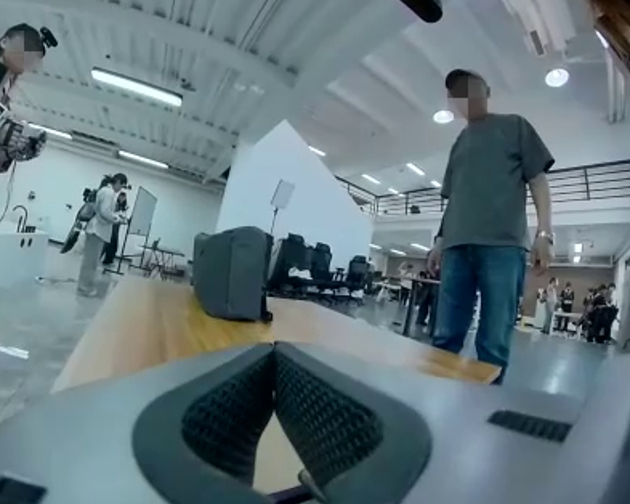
How far off is the surface at (183,68) from whoever took this picture? Around 2.12 m.
The grey T-shirt at (491,190) further away than the surface at (382,199)? Nope.
Compute the depth of the surface at (284,273) in camera coordinates. Around 3.89 m.
I want the one farther from the camera, the surface at (266,76) or the surface at (411,236). The surface at (411,236).
